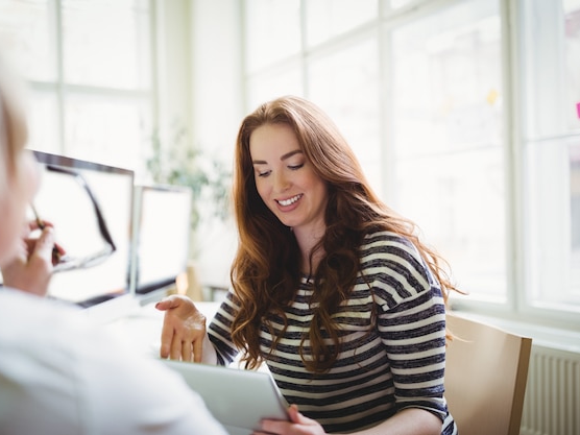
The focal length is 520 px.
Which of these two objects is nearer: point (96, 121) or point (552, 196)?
point (552, 196)

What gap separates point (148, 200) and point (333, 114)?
2.12m

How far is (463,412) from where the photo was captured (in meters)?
1.30

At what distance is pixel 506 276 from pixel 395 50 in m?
1.56

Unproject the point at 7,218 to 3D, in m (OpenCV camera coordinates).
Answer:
(-0.26, 0.00, 0.48)

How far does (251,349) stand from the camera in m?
1.29

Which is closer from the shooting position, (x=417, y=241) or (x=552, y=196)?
(x=417, y=241)

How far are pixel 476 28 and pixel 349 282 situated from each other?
210 cm

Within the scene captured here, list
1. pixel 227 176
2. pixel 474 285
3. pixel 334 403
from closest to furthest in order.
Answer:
1. pixel 334 403
2. pixel 474 285
3. pixel 227 176

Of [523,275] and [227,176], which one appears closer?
[523,275]

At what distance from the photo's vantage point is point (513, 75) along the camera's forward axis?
244cm

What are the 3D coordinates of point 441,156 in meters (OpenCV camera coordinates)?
(0.87, -0.35, 3.00)

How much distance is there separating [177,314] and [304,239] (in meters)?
0.38

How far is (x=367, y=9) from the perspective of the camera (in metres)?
3.40

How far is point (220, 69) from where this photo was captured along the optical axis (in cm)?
479

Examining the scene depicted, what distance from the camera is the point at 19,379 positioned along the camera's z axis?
0.41 metres

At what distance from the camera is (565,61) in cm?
231

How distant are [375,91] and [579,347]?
6.52 feet

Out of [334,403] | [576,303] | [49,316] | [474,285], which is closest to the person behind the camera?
[49,316]

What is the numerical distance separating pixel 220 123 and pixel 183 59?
0.88 meters

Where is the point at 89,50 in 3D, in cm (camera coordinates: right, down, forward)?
(-189, -157, 484)

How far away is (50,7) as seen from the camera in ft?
15.1

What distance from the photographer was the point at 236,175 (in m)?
1.45
